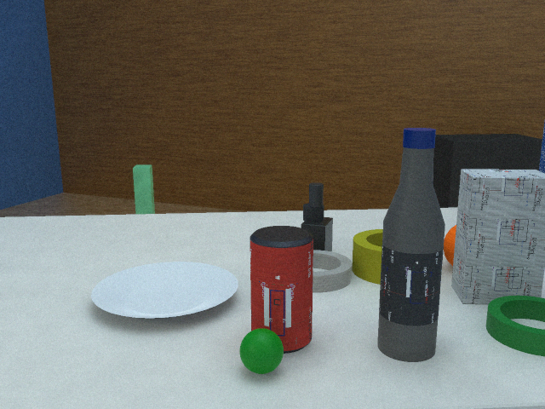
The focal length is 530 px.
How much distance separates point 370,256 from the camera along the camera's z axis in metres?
0.735

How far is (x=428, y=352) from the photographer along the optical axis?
53.9 centimetres

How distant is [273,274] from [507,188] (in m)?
0.310

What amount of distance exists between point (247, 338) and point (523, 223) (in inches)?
14.45

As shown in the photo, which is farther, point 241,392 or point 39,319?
point 39,319

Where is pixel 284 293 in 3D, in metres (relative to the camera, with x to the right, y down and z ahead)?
(0.012, 0.089, 0.534)

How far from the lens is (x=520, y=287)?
0.659 meters

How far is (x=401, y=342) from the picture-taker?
21.03 inches

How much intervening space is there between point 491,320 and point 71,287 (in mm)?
538

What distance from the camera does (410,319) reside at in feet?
1.724

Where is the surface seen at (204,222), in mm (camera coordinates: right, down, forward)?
(-133, 36, 1043)

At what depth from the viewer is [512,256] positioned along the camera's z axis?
0.650 m

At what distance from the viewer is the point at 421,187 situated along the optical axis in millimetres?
507

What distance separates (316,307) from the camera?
66.4 cm

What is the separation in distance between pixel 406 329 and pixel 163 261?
0.429m

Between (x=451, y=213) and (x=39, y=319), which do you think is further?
(x=451, y=213)

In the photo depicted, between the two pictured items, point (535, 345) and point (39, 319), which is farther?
point (39, 319)
